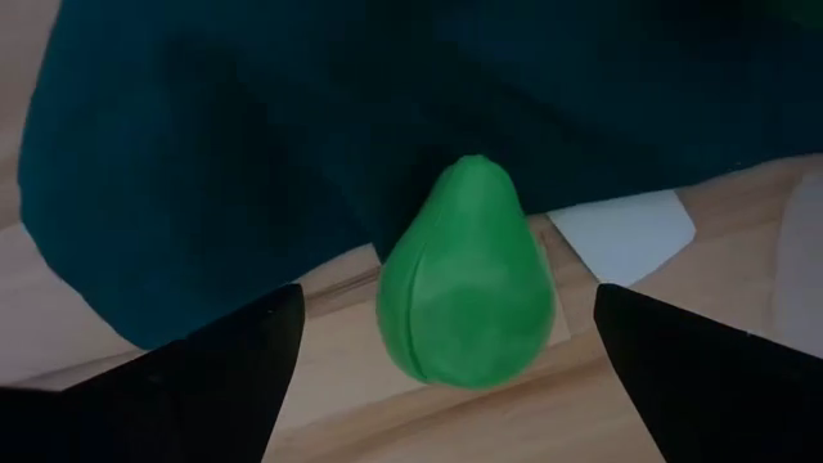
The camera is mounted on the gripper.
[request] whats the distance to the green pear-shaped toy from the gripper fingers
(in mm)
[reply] 8
